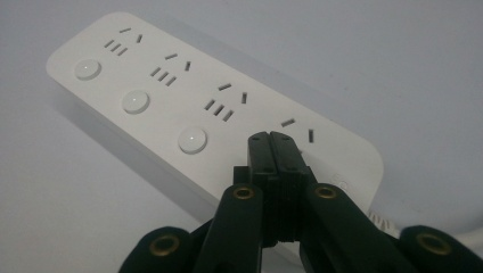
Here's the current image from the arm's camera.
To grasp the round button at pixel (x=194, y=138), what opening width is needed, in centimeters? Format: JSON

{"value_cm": 1.4}

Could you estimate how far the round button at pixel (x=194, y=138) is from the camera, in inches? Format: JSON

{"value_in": 5.1}

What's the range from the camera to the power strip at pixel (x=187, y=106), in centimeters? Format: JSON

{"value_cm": 14.0}

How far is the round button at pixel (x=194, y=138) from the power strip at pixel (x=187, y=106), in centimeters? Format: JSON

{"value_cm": 2.2}

